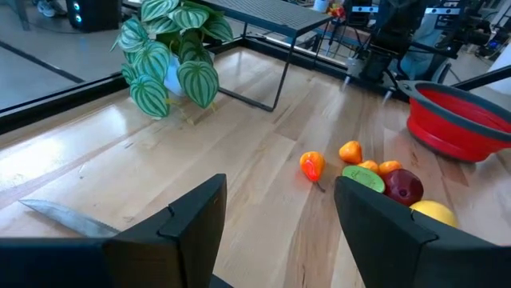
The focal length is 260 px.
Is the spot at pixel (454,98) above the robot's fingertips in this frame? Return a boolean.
True.
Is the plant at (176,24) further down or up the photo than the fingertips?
In the photo, the plant at (176,24) appears further up.
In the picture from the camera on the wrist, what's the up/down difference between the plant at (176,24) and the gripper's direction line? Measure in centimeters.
Looks like 9.1 centimeters up.
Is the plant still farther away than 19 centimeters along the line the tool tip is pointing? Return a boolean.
true
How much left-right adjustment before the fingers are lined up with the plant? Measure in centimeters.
12.0 centimeters left, roughly.
